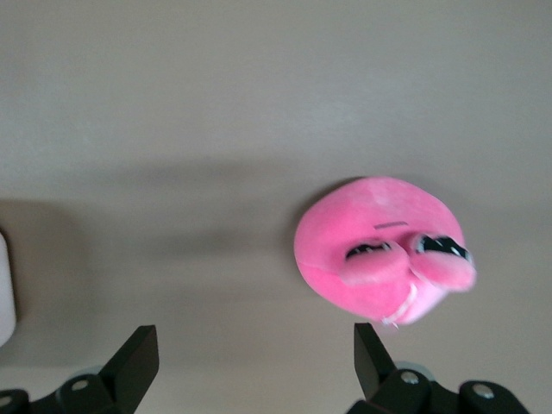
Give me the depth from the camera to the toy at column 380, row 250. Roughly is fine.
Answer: Roughly 11 inches
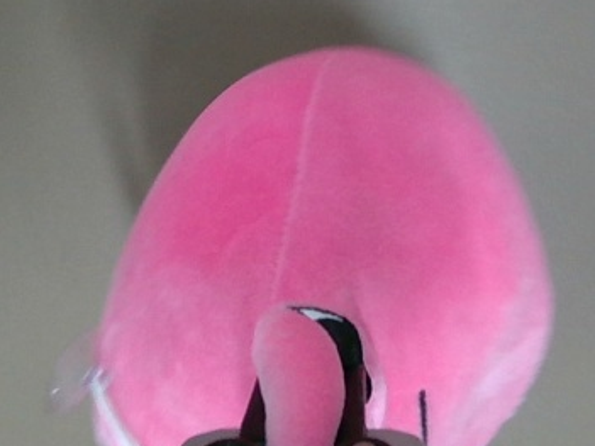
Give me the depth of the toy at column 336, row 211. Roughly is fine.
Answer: Roughly 7 inches
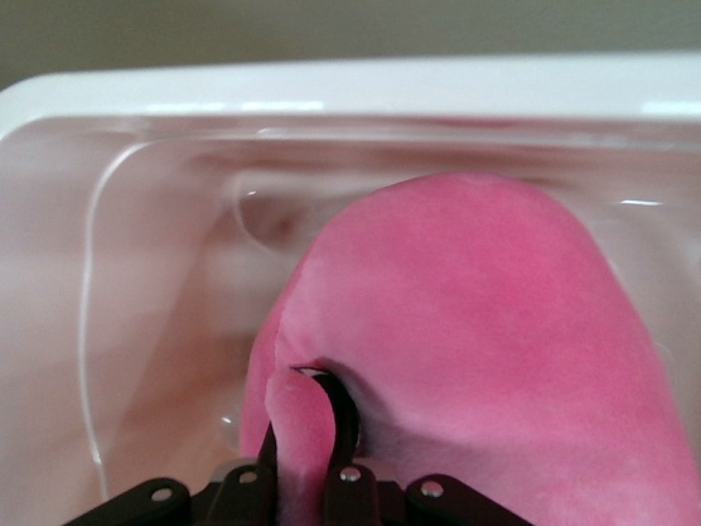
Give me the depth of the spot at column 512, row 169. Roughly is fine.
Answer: Roughly 9 inches
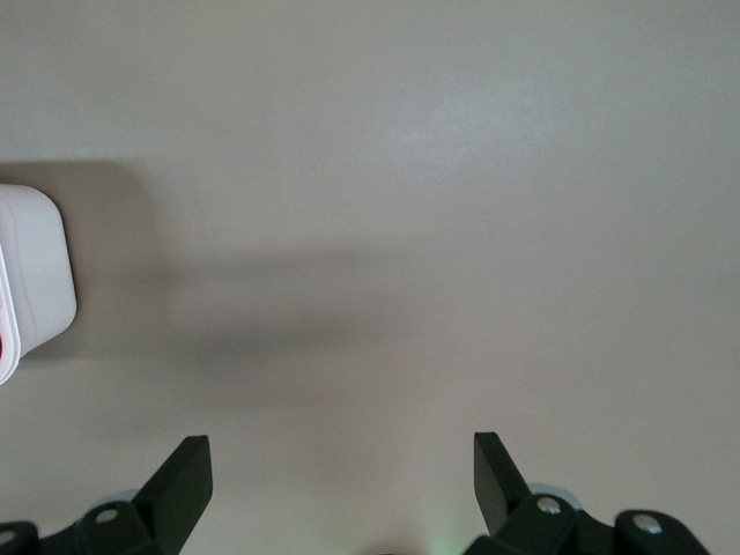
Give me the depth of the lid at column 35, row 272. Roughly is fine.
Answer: Roughly 20 inches
